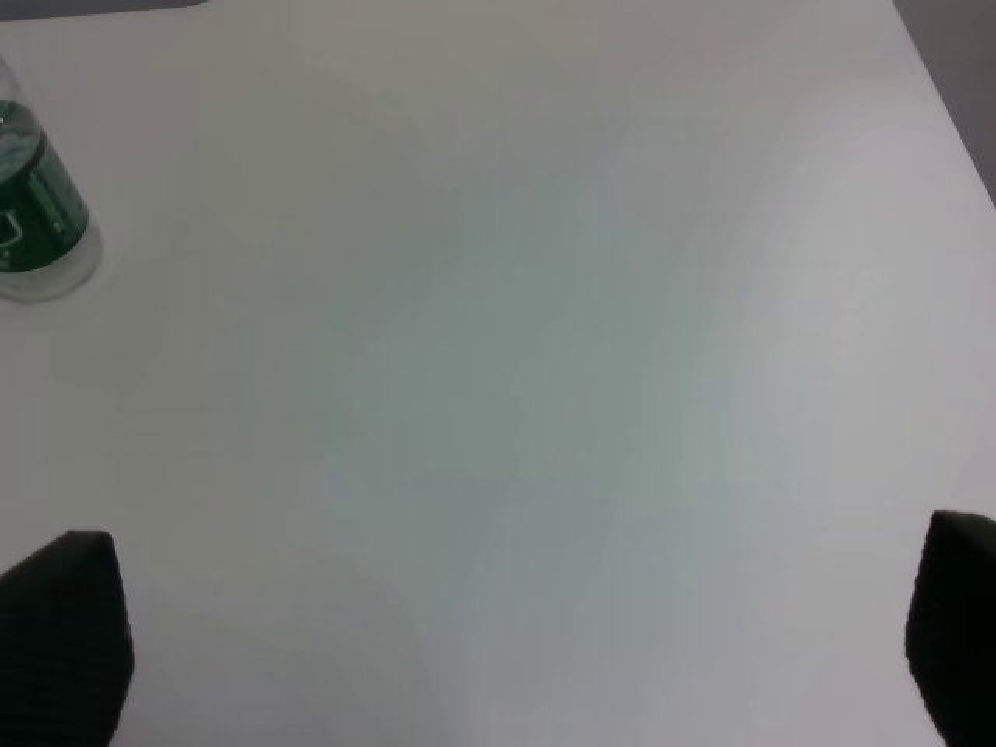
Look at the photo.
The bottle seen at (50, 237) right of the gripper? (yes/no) no
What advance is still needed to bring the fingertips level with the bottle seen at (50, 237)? About 26.0 cm along the axis.
